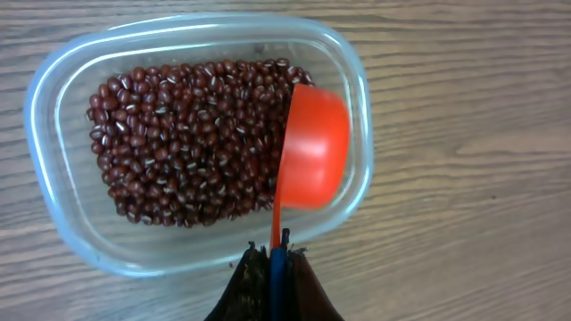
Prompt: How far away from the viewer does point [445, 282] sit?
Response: 29.7 cm.

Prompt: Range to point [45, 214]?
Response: 18.5 cm.

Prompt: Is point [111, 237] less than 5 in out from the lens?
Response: Nope.

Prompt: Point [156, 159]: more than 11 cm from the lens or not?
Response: Yep.

